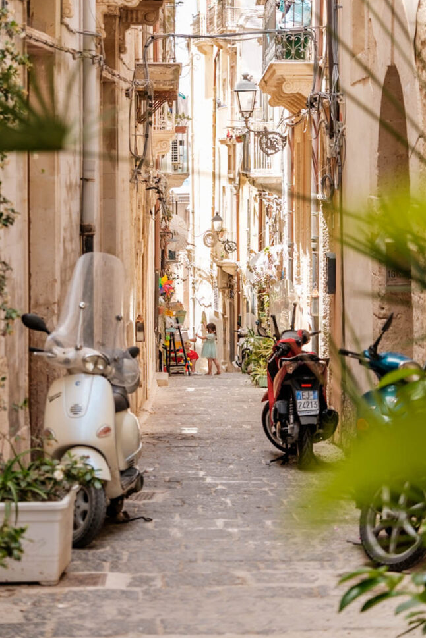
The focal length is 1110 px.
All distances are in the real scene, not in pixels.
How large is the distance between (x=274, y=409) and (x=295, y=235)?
7.85 m

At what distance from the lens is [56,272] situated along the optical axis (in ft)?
31.1

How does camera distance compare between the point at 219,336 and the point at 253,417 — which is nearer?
the point at 253,417

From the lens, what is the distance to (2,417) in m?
7.39

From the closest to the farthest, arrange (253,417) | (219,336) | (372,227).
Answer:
(372,227) → (253,417) → (219,336)

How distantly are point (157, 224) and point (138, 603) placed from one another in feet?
69.4

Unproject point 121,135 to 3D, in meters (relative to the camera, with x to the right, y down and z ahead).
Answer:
(-1.14, -2.29, 13.83)

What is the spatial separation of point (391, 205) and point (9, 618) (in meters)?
4.78

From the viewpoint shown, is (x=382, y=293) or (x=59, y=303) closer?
(x=382, y=293)

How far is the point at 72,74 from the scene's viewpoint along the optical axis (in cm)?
84

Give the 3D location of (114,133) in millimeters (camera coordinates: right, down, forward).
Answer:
(-1016, -1910, 11469)

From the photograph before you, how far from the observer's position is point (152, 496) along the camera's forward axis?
8468mm

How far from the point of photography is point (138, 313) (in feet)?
54.1

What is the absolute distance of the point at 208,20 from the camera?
414cm

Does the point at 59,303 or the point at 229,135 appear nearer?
the point at 59,303

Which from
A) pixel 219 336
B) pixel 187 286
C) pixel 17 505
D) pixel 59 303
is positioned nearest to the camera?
pixel 17 505

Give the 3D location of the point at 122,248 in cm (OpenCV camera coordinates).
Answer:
(-111, -87, 1367)

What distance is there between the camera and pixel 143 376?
52.3 feet

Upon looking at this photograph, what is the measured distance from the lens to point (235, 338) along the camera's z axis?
40.9 metres

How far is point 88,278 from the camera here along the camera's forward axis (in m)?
7.34

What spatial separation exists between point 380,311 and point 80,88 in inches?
119

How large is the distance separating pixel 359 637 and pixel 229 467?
5.12 metres

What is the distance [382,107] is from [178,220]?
3106cm
